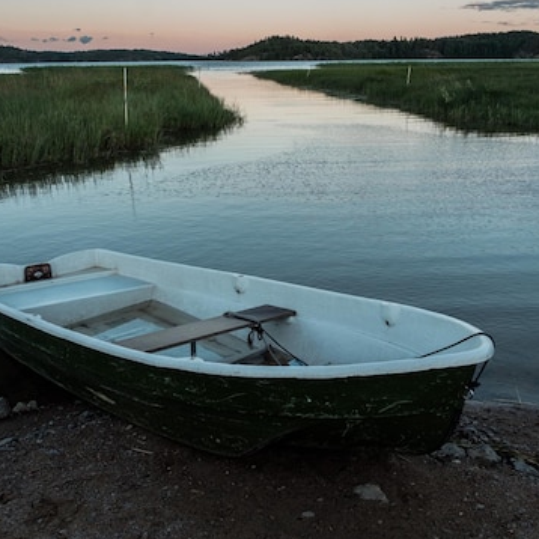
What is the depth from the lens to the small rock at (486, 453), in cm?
455.5
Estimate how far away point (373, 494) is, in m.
4.121
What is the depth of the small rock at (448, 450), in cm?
459.4
